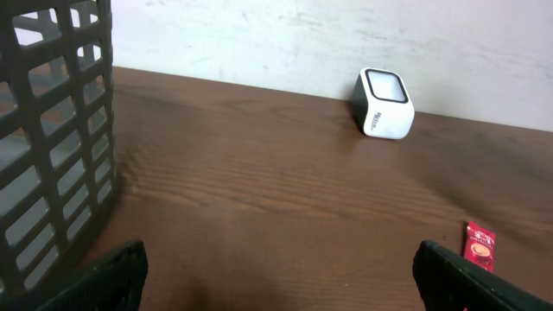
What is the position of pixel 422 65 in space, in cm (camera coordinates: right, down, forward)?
(30.1, -19.2, 58.6)

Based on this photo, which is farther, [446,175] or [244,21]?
[244,21]

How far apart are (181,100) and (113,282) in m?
0.449

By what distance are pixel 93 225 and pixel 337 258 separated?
0.753ft

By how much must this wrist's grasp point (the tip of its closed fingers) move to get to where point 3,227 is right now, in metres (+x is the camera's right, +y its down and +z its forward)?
(-0.131, 0.000, 0.038)

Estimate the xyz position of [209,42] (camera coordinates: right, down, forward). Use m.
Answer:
(-0.135, -0.221, 0.545)

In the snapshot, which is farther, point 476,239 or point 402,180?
point 402,180

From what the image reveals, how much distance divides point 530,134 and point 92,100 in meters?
0.873

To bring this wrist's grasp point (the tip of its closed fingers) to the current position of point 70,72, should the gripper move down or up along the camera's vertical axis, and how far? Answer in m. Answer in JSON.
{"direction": "up", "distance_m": 0.080}

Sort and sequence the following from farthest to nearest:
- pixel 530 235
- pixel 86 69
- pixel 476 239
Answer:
pixel 530 235
pixel 476 239
pixel 86 69

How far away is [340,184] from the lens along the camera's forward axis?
0.380 m

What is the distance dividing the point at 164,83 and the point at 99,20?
0.382 metres

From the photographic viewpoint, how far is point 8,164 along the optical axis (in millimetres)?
127

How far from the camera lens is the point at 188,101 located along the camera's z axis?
0.494 meters

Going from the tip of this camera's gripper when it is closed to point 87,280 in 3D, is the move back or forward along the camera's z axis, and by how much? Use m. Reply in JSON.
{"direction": "back", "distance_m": 0.025}

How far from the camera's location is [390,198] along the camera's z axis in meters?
0.374

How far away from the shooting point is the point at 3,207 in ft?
0.456

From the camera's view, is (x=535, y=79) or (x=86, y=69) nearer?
(x=86, y=69)

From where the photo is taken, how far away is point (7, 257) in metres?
0.142

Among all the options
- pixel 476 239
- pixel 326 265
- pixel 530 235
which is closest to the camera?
pixel 326 265

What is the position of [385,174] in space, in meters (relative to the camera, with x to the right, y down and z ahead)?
(0.159, 0.028, 0.418)

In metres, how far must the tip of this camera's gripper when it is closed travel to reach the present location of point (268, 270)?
0.179

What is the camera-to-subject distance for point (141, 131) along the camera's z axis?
0.398 m

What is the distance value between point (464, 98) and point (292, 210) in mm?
546

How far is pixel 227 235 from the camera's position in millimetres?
282

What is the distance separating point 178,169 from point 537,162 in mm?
659

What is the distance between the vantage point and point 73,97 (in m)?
0.162
